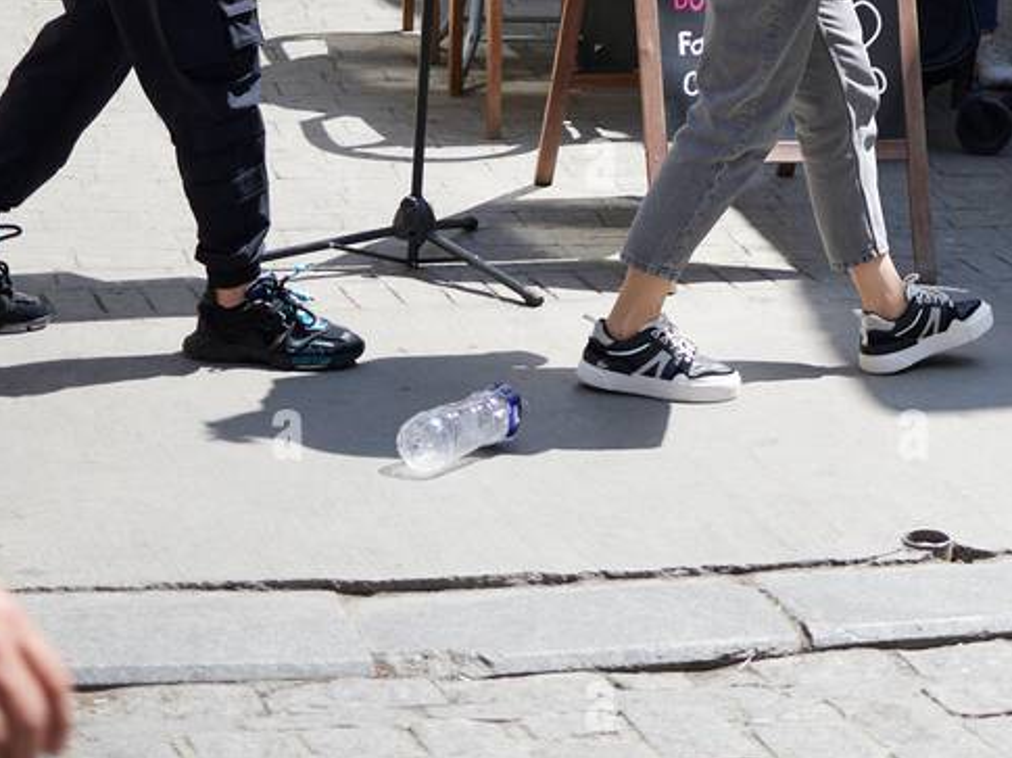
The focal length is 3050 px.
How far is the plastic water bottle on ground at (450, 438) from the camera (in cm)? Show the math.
Endpoints: (396, 455), (521, 410)
Actual span ≈ 25.3 cm
Apparent span = √((521 − 396)² + (455 − 410)²) = 133 px
Distance from the camera = focal length × actual span ÷ apparent span = 3050 × 25.3 ÷ 133 = 580.2 cm
